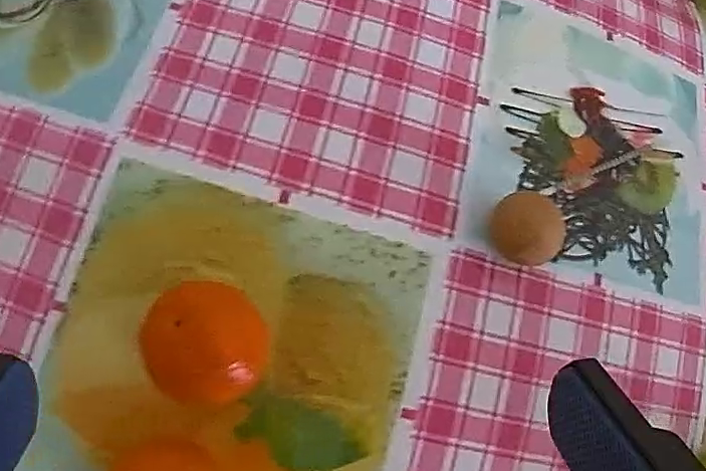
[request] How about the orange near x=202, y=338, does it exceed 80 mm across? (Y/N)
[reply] N
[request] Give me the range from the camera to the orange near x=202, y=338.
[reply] Close to 16 cm.
